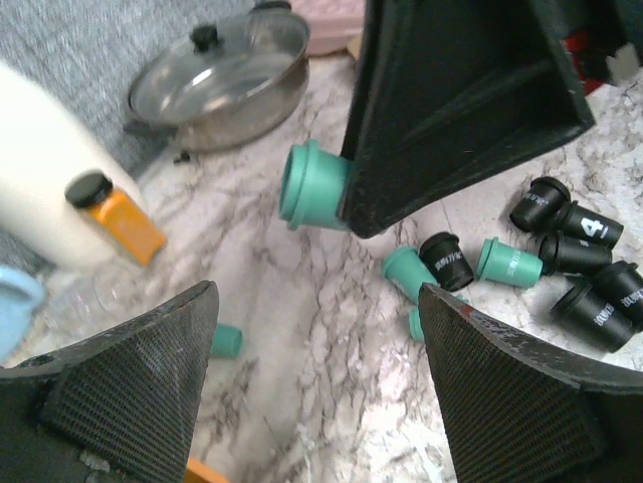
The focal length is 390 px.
> Does the blue mug show up to the right of the hand in the frame? Yes or no?
no
> Is the gap between the gripper fingertips and the orange bottle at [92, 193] larger than 20 centimetres, measured in a straight line? Yes or no?
yes
> in the photo, does the orange bottle have to go down or up to get to the blue mug?
down
